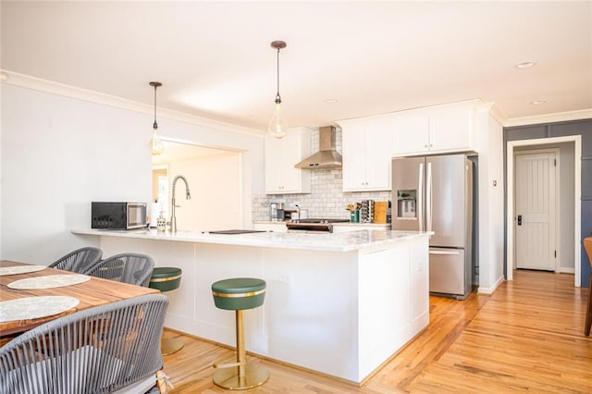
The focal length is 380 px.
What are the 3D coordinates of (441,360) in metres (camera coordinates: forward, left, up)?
(2.77, -1.06, -1.18)

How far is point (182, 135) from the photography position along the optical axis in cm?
506

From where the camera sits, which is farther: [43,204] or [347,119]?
[347,119]

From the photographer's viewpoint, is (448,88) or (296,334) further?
(448,88)

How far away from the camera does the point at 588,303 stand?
3197 mm

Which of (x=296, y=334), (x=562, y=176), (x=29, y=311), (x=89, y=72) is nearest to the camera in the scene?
(x=29, y=311)

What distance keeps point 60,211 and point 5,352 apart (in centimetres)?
327

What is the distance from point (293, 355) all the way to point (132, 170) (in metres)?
3.00

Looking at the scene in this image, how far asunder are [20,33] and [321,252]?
2.59 m

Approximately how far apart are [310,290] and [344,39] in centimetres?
180

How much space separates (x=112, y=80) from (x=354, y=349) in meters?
3.22

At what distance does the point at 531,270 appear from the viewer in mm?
6418

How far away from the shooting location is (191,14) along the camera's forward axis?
2.38 m

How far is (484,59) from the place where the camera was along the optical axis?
3.16 metres

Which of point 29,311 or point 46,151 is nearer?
point 29,311

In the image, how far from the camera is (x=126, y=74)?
3490 mm

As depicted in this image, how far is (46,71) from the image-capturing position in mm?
3420

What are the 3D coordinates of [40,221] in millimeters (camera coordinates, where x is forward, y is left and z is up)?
(3719, 2492, -239)

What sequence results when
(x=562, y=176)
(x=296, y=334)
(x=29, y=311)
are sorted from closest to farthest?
(x=29, y=311) → (x=296, y=334) → (x=562, y=176)

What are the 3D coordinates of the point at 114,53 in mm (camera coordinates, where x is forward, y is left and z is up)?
(3004, 1431, 1132)

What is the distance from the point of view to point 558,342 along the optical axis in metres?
3.08

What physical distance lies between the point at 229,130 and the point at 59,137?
2393 millimetres

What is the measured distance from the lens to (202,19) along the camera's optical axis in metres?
2.45
